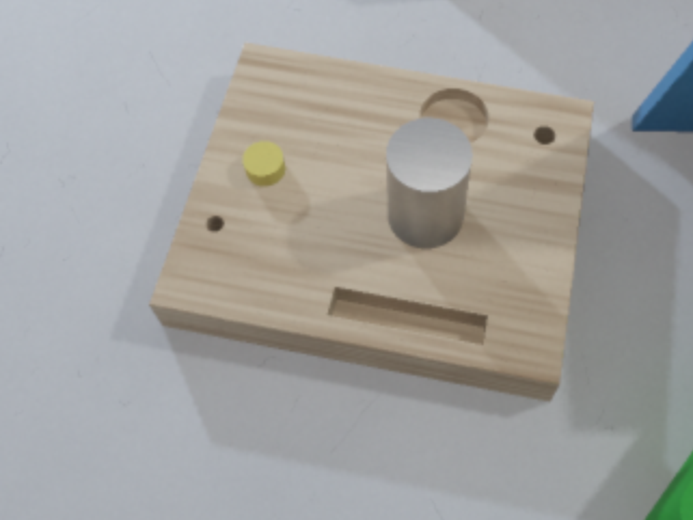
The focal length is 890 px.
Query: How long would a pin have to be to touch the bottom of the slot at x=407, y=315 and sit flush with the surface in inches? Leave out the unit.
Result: 0.5
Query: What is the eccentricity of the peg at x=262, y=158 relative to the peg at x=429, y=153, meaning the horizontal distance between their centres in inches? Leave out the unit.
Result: 2.8
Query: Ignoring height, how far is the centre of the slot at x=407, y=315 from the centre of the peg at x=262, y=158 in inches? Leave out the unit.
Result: 3.5
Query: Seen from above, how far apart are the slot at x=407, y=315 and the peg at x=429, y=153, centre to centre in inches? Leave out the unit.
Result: 1.8
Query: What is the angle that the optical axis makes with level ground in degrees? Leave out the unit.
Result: 65
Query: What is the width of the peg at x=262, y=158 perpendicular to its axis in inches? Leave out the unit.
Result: 0.7
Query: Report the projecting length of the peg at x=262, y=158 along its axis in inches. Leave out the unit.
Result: 0.4
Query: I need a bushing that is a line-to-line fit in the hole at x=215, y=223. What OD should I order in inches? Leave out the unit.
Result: 0.3
